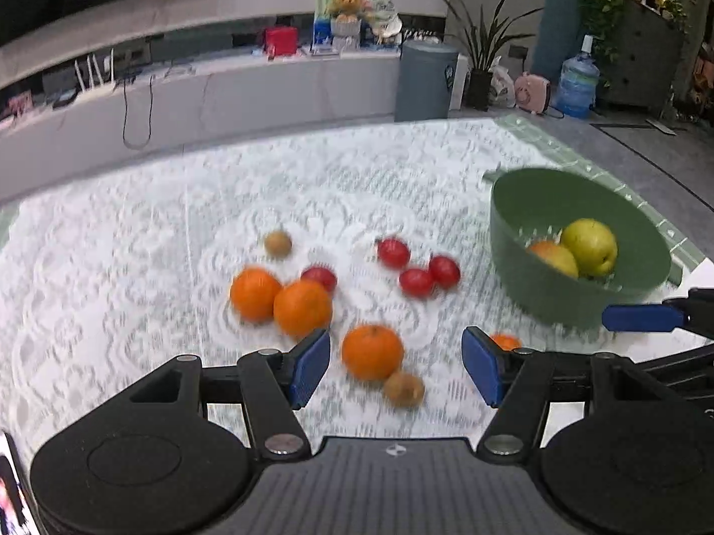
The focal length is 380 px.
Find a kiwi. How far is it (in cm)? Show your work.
Position in the image: (403, 388)
Opposite edges: (383, 383), (424, 396)
Size in pixels = sqrt((424 - 383)^2 + (396 - 383)^2) = 43 px
True size ≈ 3.0 cm
Distance from the camera = focal length * true size / size in pixels = 380 * 3.0 / 43 = 26.5 cm
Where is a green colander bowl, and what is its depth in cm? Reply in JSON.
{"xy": [543, 297], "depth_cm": 29.0}
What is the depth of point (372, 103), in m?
1.685
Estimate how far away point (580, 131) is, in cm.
201.1
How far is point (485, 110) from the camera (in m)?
2.000
